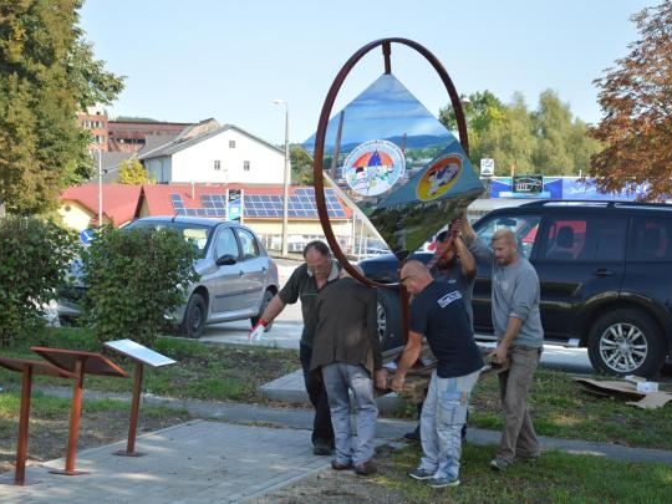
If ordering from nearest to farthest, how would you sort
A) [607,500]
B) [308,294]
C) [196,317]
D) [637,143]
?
[607,500] → [308,294] → [196,317] → [637,143]

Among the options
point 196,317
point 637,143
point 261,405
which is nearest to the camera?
point 261,405

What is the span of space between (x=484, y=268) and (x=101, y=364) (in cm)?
671

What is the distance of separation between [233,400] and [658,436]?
13.6 feet

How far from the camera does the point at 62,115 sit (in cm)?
5364

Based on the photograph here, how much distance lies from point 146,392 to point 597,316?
523 cm

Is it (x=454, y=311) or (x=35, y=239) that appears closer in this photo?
(x=454, y=311)

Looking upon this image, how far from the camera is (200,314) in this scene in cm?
1528

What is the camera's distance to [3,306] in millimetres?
12760

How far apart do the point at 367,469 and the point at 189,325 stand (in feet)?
25.8

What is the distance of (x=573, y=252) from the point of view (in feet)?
41.1

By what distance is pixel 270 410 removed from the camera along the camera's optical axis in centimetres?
1016

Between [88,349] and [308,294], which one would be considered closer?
[308,294]

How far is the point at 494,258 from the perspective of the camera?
7.73m

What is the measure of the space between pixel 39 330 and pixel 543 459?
7.56m

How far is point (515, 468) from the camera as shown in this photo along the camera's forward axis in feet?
25.1

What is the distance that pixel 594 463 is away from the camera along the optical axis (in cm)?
784

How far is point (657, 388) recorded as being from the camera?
1059cm

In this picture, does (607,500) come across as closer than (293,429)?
Yes

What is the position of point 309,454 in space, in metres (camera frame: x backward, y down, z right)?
(-8.07, 1.56, -0.21)

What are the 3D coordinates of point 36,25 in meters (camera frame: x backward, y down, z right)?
(-51.80, -11.16, -14.75)

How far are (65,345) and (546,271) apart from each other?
19.5ft

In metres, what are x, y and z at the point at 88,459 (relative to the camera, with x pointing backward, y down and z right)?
(-7.71, 1.53, -1.81)
